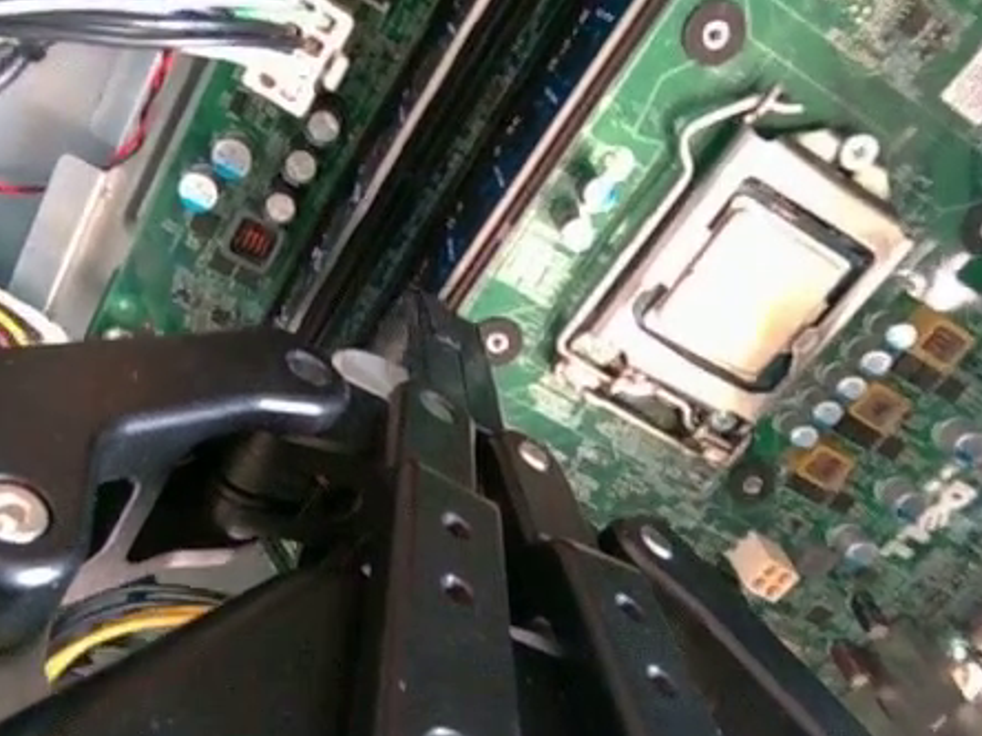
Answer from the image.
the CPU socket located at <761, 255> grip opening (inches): 2.7
